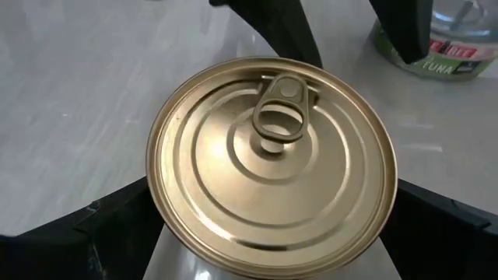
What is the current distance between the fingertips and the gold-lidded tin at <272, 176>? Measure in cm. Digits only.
2.4
